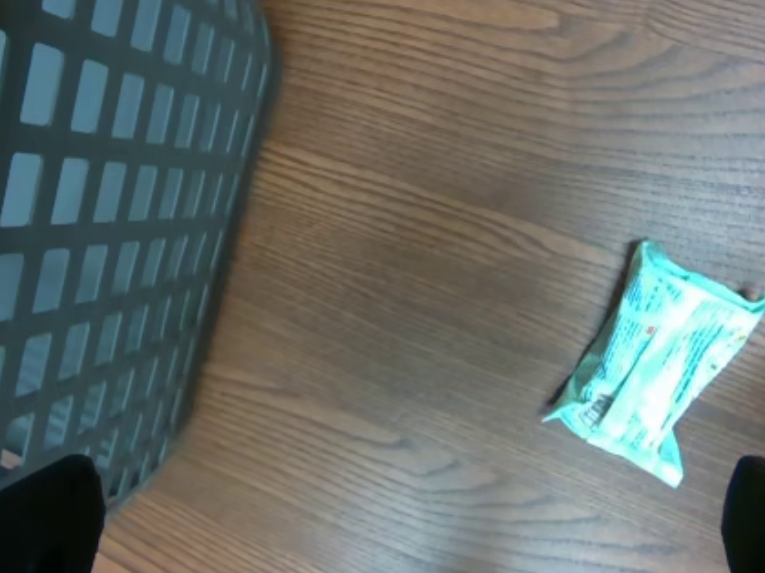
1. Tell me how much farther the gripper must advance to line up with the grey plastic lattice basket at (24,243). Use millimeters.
Roughly 123 mm.
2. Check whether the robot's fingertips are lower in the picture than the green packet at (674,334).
Yes.
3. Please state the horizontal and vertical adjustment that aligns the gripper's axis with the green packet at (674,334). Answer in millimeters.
It's 157 mm right and 105 mm down.
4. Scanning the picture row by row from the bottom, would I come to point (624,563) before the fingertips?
Yes.
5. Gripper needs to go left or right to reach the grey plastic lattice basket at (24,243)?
Left, judging by the image.
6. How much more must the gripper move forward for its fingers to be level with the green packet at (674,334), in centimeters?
22.2 cm.
